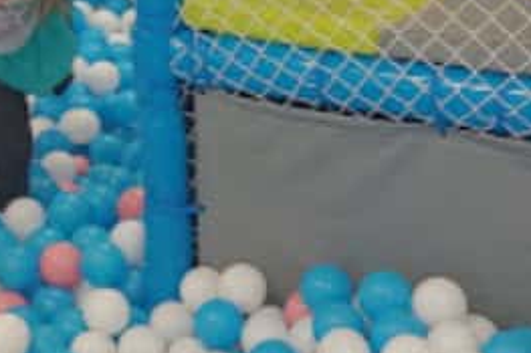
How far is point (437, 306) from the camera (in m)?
2.426
